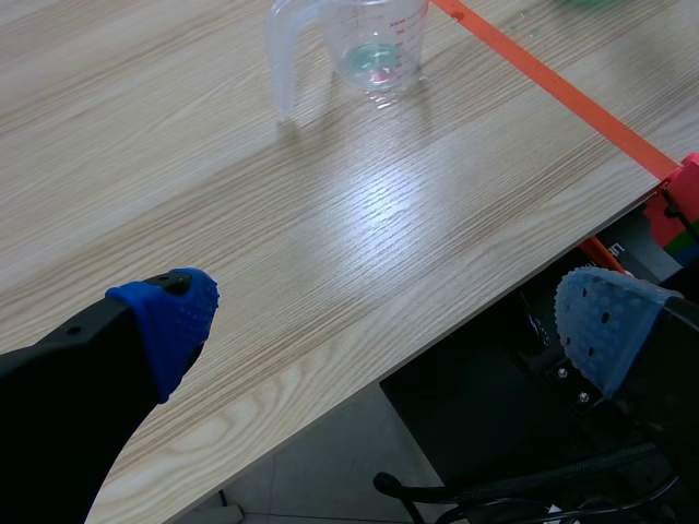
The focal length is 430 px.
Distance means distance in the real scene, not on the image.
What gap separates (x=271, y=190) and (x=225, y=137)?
7.1cm

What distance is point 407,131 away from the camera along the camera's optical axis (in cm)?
33.6

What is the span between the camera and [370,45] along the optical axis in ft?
1.023

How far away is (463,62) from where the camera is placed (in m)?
0.363

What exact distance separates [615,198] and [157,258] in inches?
12.78

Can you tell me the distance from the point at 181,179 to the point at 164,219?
3.7cm

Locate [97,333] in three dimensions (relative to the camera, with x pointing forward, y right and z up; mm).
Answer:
(75, -45, -11)

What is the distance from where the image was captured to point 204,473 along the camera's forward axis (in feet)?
0.799

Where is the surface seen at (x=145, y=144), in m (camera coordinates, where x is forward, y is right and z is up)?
(0.355, -0.172, 0.105)

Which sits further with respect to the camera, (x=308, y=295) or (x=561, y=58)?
(x=561, y=58)

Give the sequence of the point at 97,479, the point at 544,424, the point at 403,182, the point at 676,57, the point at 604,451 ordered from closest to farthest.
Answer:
the point at 97,479, the point at 403,182, the point at 676,57, the point at 604,451, the point at 544,424

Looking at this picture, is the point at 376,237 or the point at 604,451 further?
the point at 604,451

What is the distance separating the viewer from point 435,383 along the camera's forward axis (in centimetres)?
47.8

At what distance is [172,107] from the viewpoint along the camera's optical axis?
14.59 inches

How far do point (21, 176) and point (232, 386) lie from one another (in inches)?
10.46

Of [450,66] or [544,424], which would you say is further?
[544,424]

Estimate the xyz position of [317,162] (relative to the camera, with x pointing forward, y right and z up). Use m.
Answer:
(0.331, -0.027, 0.083)

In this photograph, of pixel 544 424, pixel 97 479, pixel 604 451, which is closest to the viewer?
pixel 97 479

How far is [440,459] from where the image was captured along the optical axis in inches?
17.76

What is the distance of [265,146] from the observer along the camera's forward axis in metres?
0.342

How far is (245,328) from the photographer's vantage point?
10.96 inches

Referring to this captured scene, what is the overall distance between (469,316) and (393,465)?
687mm

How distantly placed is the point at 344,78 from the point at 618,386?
33.2cm
